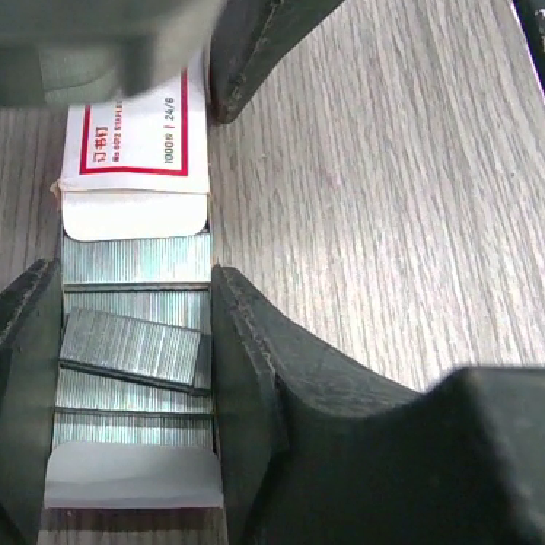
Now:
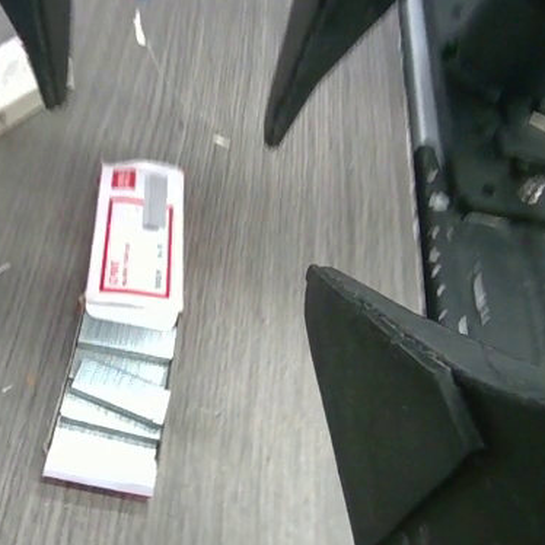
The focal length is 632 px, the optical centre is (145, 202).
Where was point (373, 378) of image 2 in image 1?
on the gripper
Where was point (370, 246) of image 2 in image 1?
[459, 49]
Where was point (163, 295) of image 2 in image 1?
[179, 171]
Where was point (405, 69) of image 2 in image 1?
out of view
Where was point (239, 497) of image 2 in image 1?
hidden
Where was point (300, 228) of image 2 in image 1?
[355, 42]
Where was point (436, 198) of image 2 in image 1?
out of view
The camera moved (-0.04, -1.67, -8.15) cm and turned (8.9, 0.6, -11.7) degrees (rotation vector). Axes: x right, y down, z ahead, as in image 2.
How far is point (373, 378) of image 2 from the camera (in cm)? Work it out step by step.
In image 1: it moves with the camera, so can't triangulate
Depth ≈ 10.6 cm
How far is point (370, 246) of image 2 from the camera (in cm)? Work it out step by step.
In image 1: (459, 49)
Lens distortion: small
Corrected for the turn = (459, 49) rotated by (-8.9, -0.6, 11.7) degrees = (460, 214)
Parallax in x = 460 - 370 = 90 px
Pixels from centre = 460 - 145 = 315 px
Depth = (focal length · move right - pixels from centre · move ahead) / parallax = (632 · (-0.04) - 315 · (-8.15)) / 90 = (-25.28 - (-2567.25)) / 90 = 2541.97 / 90 = 28.2 cm
